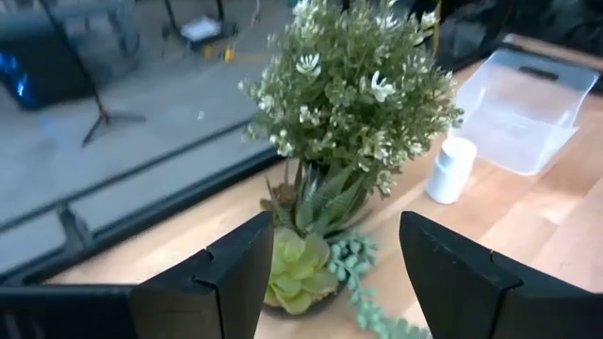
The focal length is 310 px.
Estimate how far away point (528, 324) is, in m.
0.05
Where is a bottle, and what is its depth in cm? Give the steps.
Position in the image: (453, 166)
Edges: (439, 203), (463, 138)
Size in pixels = √((463 − 439)² + (203 − 138)²) = 69 px
True size ≈ 8.1 cm
Depth = focal length × true size / size in pixels = 310 × 8.1 / 69 = 36.4 cm
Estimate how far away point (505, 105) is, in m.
0.51
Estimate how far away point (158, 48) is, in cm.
293.9
